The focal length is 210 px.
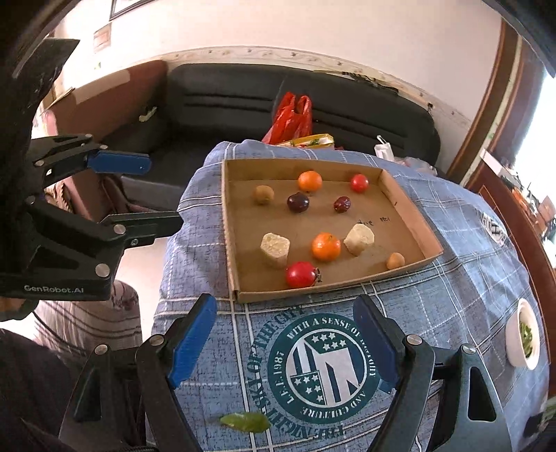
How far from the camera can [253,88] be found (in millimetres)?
1005

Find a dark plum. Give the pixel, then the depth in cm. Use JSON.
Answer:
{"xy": [297, 202], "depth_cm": 28.3}

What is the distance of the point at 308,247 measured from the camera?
0.265 metres

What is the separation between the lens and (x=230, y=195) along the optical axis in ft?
0.984

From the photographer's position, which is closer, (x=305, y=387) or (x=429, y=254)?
(x=305, y=387)

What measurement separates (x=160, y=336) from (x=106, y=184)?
138.0cm

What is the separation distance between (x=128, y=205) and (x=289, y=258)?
4.025 ft

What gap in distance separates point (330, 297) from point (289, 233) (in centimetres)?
9.6

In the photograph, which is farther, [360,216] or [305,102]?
[305,102]

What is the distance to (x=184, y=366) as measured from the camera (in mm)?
67

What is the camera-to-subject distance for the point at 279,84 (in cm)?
98.1

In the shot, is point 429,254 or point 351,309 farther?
point 429,254

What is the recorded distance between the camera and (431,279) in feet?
0.879

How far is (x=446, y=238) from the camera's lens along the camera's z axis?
0.327m

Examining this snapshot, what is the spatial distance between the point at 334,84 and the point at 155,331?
130.9cm

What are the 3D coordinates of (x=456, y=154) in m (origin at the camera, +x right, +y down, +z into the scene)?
(1.298, -0.637, 1.124)

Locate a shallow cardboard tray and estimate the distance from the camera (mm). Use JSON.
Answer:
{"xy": [312, 290], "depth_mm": 203}

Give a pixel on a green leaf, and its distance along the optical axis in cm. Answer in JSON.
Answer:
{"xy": [246, 421], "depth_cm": 13.1}

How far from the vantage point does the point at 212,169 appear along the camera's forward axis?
12.48 inches

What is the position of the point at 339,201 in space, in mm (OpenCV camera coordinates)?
(83, -56, 307)
